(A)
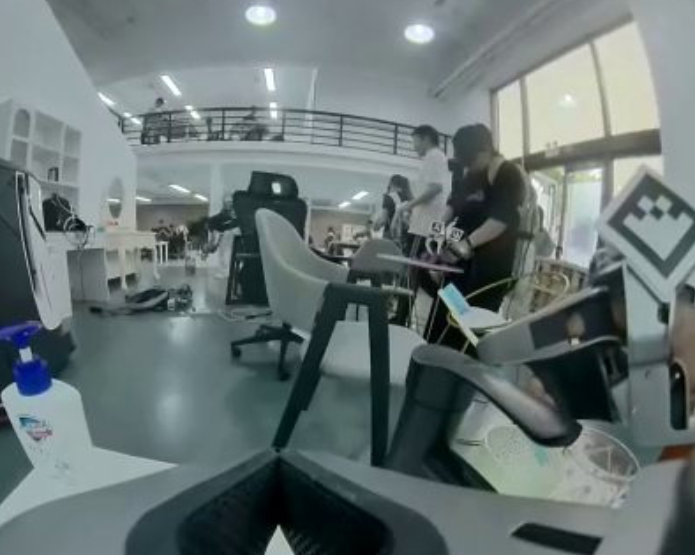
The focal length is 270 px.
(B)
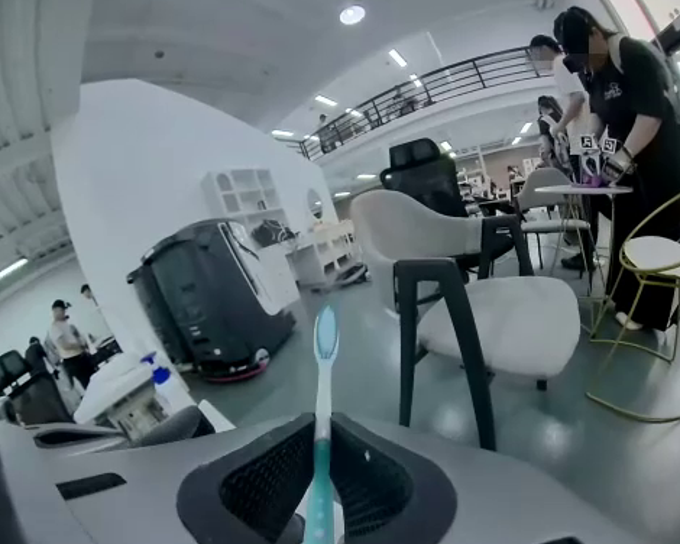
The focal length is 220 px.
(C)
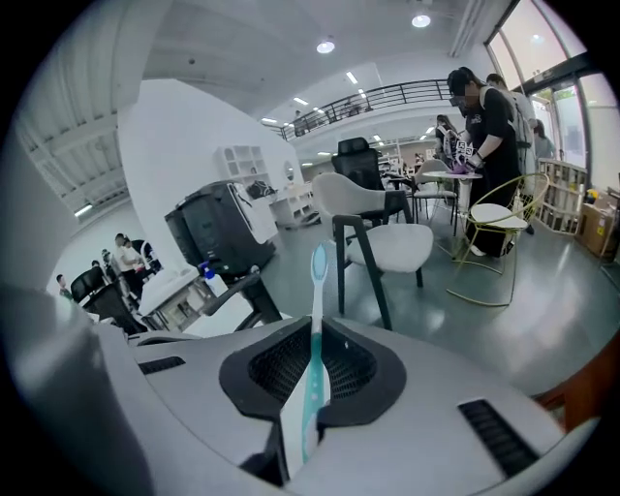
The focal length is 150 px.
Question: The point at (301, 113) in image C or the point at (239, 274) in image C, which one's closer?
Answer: the point at (239, 274) in image C

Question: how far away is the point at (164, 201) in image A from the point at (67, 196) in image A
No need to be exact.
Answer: around 3.4 meters

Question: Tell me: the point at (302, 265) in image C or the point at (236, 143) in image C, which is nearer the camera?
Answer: the point at (302, 265) in image C

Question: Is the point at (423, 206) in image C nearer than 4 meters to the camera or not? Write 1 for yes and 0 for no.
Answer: 1

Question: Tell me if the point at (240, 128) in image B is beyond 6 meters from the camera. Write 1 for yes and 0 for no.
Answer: 0

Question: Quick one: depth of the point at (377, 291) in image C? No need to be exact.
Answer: around 0.5 meters

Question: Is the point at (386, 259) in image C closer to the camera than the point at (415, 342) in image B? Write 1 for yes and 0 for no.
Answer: 0

